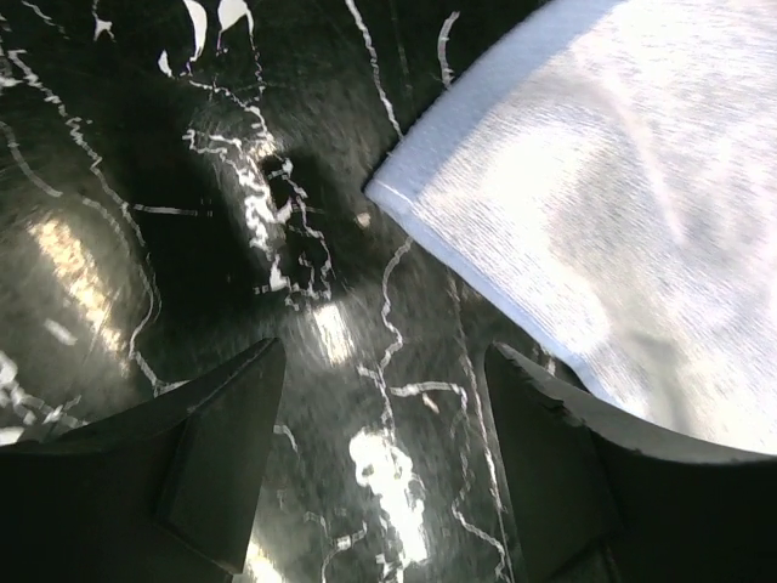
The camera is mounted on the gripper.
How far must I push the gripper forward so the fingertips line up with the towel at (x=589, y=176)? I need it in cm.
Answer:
6.8 centimeters.
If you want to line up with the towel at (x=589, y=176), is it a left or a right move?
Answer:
Right.
